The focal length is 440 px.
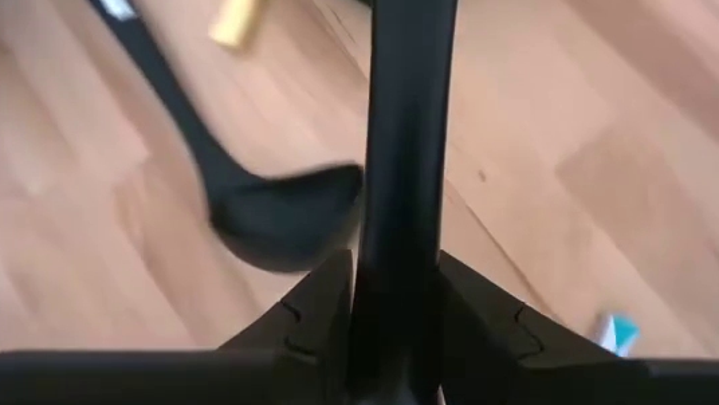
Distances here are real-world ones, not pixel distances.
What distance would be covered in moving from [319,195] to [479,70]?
115mm

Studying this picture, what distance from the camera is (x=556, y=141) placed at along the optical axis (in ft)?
0.778

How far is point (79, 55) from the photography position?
30.0 centimetres

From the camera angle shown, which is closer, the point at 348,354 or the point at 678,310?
the point at 348,354

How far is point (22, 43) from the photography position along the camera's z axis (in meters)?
0.311

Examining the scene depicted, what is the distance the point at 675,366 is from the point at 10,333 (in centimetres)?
38.9

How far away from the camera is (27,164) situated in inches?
12.03

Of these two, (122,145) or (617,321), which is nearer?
(617,321)

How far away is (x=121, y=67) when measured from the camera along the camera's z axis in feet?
0.961

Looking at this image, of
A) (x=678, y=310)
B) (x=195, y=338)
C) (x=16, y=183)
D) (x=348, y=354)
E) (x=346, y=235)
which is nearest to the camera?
(x=348, y=354)

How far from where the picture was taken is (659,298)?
8.84 inches

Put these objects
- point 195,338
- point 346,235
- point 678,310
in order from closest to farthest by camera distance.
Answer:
point 346,235
point 678,310
point 195,338

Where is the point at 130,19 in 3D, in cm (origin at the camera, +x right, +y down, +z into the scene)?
(-14.4, -11.5, 26.7)

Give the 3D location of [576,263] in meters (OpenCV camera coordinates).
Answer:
(0.115, 0.032, 0.233)

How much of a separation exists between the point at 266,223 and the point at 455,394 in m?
0.159

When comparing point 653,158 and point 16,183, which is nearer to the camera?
point 653,158

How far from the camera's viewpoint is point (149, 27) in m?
0.290

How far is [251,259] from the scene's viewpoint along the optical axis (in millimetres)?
204

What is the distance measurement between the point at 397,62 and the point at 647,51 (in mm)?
214

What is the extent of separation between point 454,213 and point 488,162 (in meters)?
0.034

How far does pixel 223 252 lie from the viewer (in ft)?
0.895

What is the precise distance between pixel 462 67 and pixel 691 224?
14.4 centimetres

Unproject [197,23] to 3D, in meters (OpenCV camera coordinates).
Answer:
(-0.107, -0.118, 0.283)
